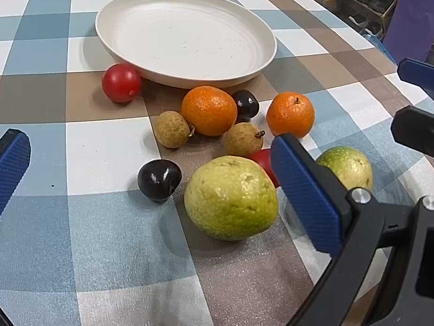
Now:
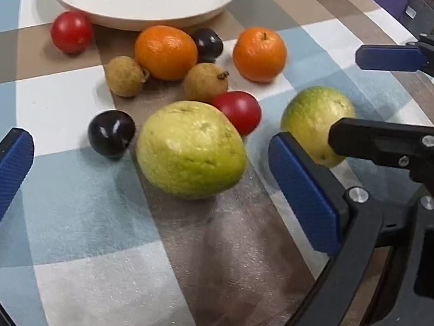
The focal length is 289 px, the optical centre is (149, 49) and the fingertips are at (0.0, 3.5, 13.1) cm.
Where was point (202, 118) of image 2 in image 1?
[246, 171]
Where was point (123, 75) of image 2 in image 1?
[172, 129]
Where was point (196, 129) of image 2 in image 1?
[242, 180]
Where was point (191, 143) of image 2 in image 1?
[237, 192]
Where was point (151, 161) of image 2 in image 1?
[201, 206]
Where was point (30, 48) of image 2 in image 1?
[79, 93]
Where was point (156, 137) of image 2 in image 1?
[207, 186]
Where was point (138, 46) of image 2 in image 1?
[186, 103]
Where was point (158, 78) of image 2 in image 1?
[201, 133]
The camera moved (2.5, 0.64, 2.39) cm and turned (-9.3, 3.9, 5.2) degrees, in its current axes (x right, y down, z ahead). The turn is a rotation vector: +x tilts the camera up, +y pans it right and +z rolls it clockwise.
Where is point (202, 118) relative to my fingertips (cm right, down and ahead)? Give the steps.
Match in image 1: (246, 171)
Lens distortion: too large to triangulate
Depth ≈ 12.5 cm
Right of the camera ≈ 2.4 cm
Down from the camera ≈ 3.1 cm
Offset = (right, down, depth) − fingertips = (2.4, 3.1, 12.5) − (0.0, 3.5, 13.1) = (2.4, -0.4, -0.6) cm
Between the fingers? maybe
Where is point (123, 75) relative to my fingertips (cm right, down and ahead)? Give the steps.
Match in image 1: (172, 129)
Lens distortion: small
With the camera's turn undone = (172, 129) rotated by (9.3, -3.9, -5.2) degrees = (157, 79)
Shift in x = 157 − 123 = 34 px
Pixels from centre = 157 − 149 = 8 px
Depth = (focal length × move right − pixels from centre × move ahead) ÷ shift = (289 × 2.5 − 8 × 2.39) ÷ 34 = (722.5 − 19.12) ÷ 34 = 703.38 ÷ 34 = 20.7 cm
Right of the camera = (x − centre x) × depth ÷ focal length = (123 − 149) × 20.7 ÷ 289 = -1.9 cm
Down from the camera = (y − centre y) × depth ÷ focal length = (75 − 49) × 20.7 ÷ 289 = 1.9 cm
Offset = (right, down, depth) − fingertips = (-1.9, 1.9, 20.7) − (0.0, 3.5, 13.1) = (-1.9, -1.6, 7.6) cm
Between the fingers? no
